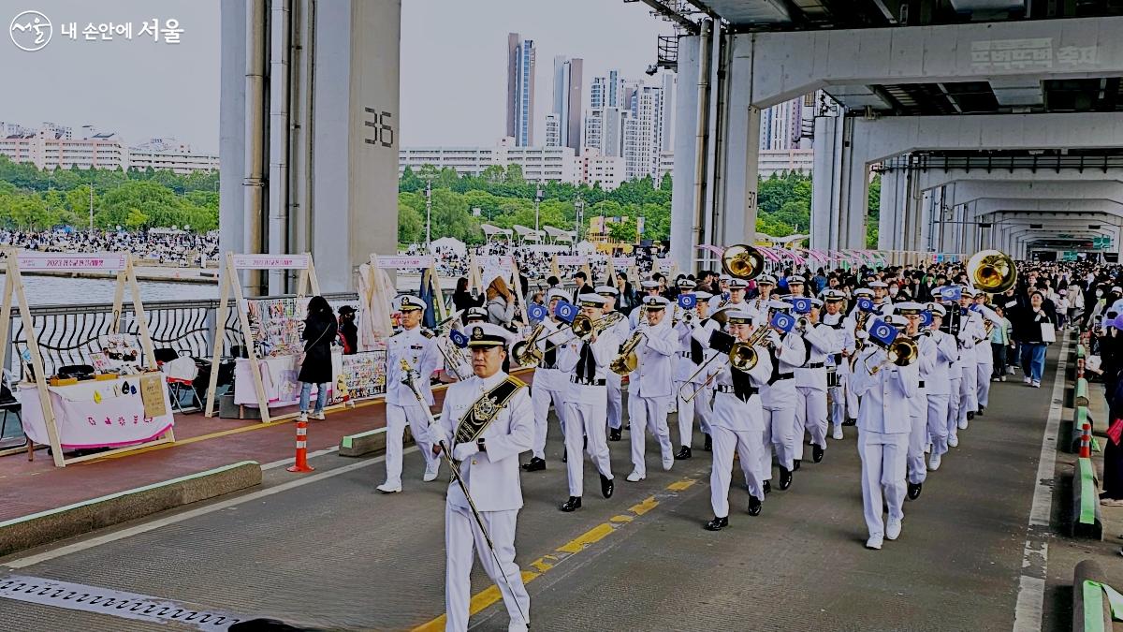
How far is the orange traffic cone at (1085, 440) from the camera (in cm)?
1191.8
